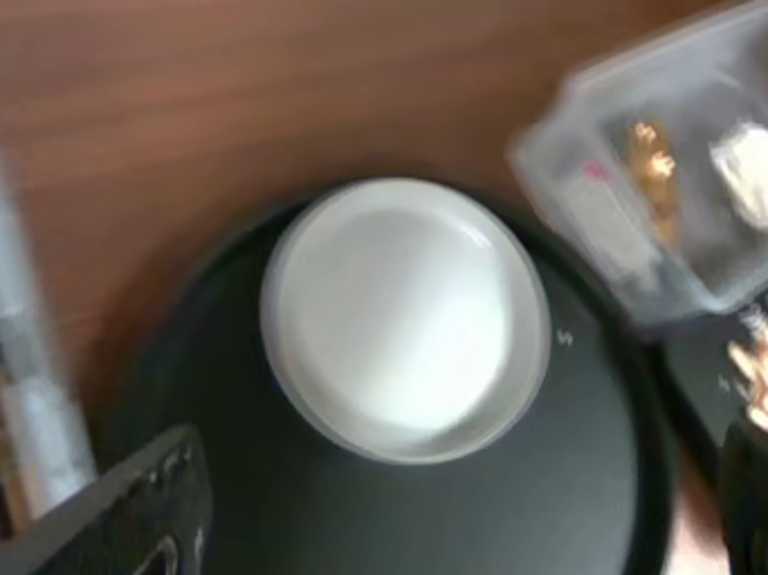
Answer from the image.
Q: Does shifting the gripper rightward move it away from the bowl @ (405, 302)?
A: Yes.
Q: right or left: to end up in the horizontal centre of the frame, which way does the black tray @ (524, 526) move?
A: left
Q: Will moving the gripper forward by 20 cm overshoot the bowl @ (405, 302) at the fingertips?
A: No.
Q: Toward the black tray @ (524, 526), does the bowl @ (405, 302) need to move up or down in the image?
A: down
